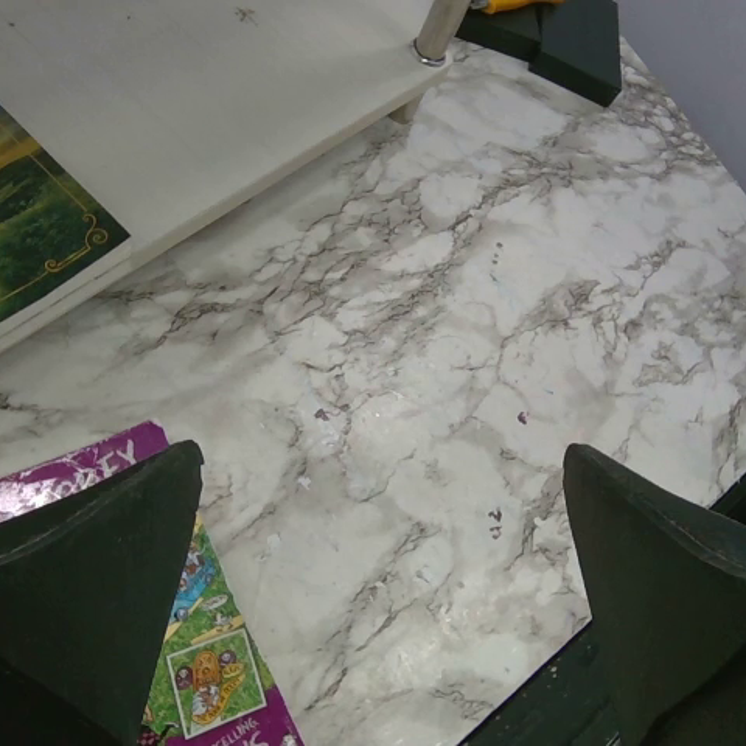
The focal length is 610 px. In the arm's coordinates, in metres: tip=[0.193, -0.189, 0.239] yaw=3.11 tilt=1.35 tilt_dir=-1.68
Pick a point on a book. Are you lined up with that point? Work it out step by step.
Book: pixel (215, 695)
Where the gripper would land, going straight down: (251, 584)
Error right in the picture ≈ -0.015 m
Error up in the picture ≈ -0.056 m
Picture right, in the arm's axes = (cos(yaw), sin(yaw)) = (cos(3.11), sin(3.11)) = (-1.000, 0.032)
Picture up, in the arm's axes = (-sin(yaw), cos(yaw)) = (-0.032, -1.000)
Move = error right * picture right + error up * picture up = -0.015 * (-1.000, 0.032) + (-0.056) * (-0.032, -1.000) = (0.017, 0.056) m
Goal = tip + move = (0.193, -0.189) + (0.017, 0.056) = (0.210, -0.133) m
Distance to move = sqrt(0.017^2 + 0.056^2) = 0.059 m
Lined up (within 0.02 m)? 0.059 >= 0.02, so no
